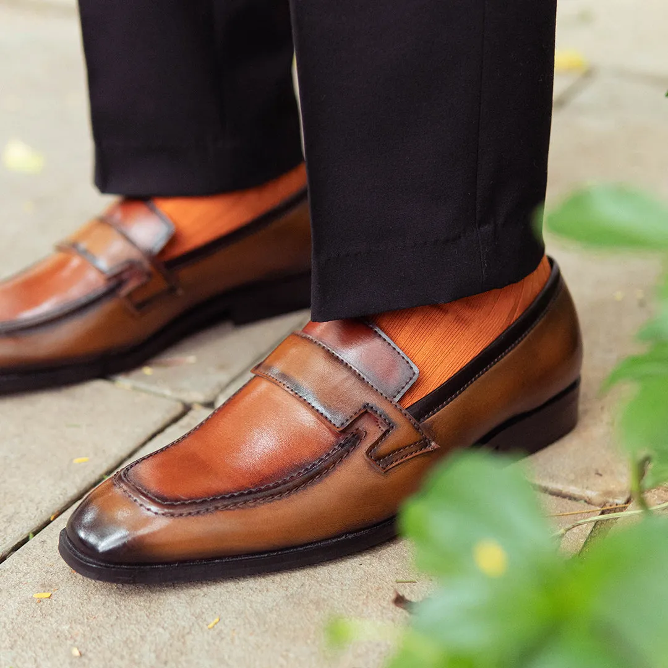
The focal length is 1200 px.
**Tell me how far into the scene the dark rubber sole at (342, 545) sits, measured from the camera. Answer in centimeters. Reply in plain English.**
The dark rubber sole at (342, 545) sits about 57.7 centimeters away.

**What's the camera depth reading for the pair of leather loafer at (324, 452), in centimeters? Reply in plain English.**
Roughly 56.4 centimeters from the viewpoint.

**Taking 100 centimeters as the threshold, is the spot at pixel (275, 244) beyond it from the camera?**
No.

**How much is the distance from the pair of leather loafer at (324, 452) to the dark rubber sole at (342, 545), in centimeters? Reply in plain English.**
Somewhere around 4.8 centimeters.

**Between the spot at pixel (431, 167) and the spot at pixel (502, 571), which is further from where the shot was taken? Reply in plain English.**
My answer is the spot at pixel (431, 167).

